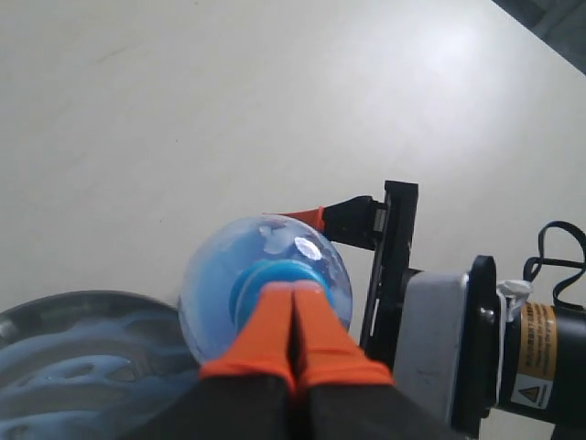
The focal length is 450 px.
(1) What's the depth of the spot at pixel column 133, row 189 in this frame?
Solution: Depth: 39.1 cm.
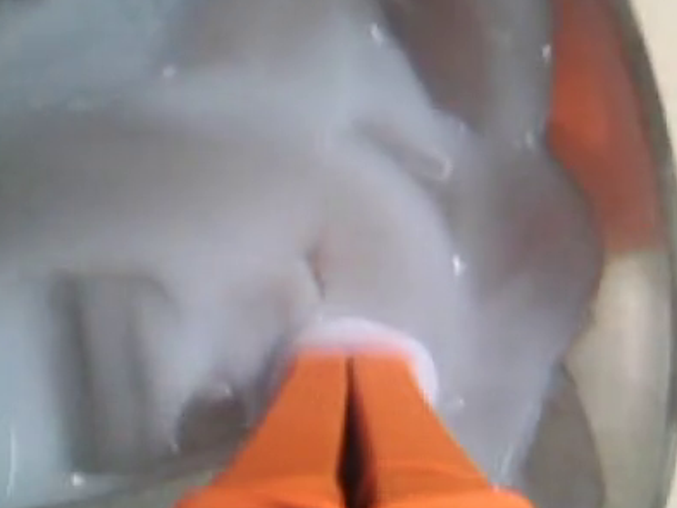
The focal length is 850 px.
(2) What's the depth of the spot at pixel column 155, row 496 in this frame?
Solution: Depth: 12.3 cm.
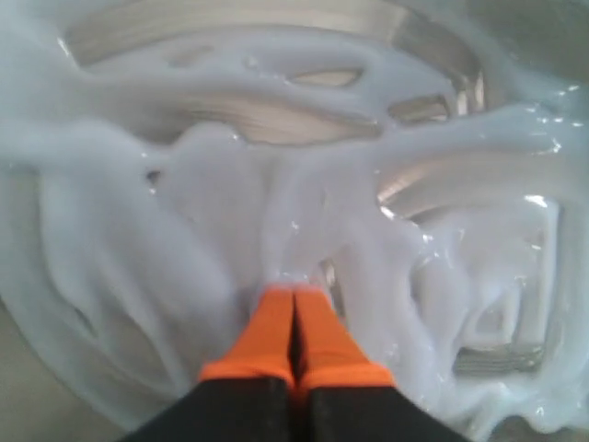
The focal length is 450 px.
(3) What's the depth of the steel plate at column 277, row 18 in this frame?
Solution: Depth: 11.1 cm.
